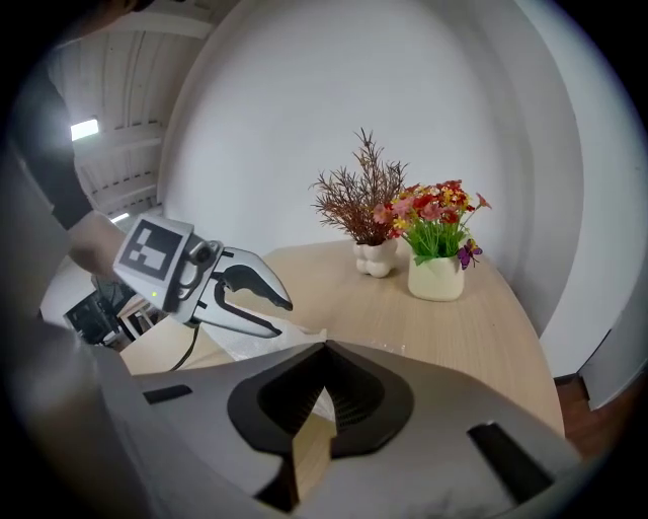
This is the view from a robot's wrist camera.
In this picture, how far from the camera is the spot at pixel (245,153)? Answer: Maybe 83.8 cm.
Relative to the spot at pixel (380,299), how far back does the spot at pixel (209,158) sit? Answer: The spot at pixel (209,158) is farther by 76.6 cm.
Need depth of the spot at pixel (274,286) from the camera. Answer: Maybe 18.1 cm.
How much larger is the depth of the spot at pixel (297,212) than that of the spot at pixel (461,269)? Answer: That's about 64.2 cm.
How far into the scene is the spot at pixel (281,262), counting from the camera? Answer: It's roughly 69.9 cm from the lens.
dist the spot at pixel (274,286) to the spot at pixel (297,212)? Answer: My estimate is 73.0 cm.
